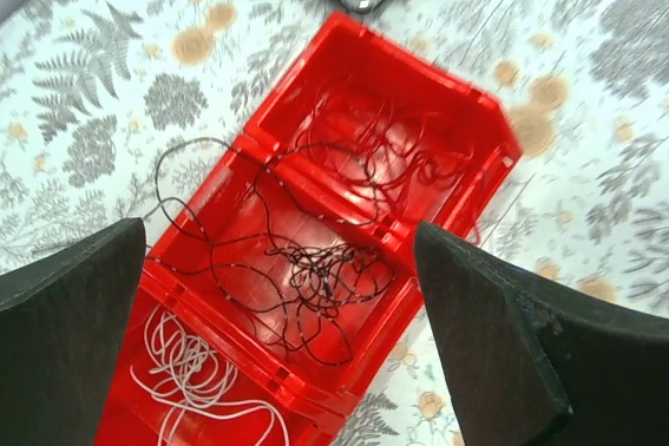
Width-wise, the red tray @ 435,139 comes in at 118 millimeters.
The longest side of the red tray @ 435,139 is approximately 180 millimeters.
